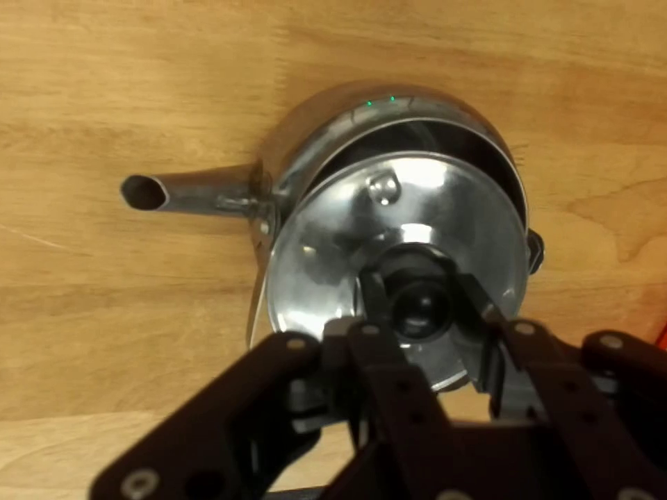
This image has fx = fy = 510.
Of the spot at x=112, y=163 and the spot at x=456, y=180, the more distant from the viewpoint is the spot at x=112, y=163.
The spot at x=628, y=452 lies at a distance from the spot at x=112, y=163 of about 0.22 m.
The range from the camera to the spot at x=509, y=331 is 0.13 m.
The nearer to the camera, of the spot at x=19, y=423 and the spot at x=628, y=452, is the spot at x=628, y=452.
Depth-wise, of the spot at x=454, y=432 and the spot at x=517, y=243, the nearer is the spot at x=454, y=432.
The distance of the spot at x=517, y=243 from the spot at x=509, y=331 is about 0.06 m.
